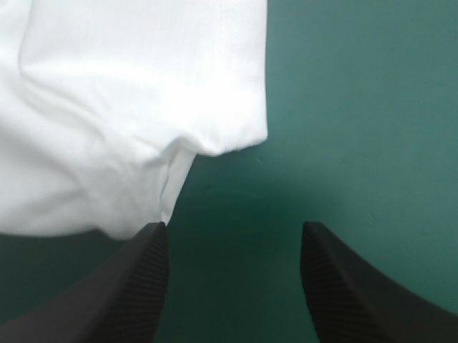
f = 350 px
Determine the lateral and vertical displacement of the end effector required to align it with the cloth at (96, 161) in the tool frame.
left: 4.8 cm, then up: 2.7 cm
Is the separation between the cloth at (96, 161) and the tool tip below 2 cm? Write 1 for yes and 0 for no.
0
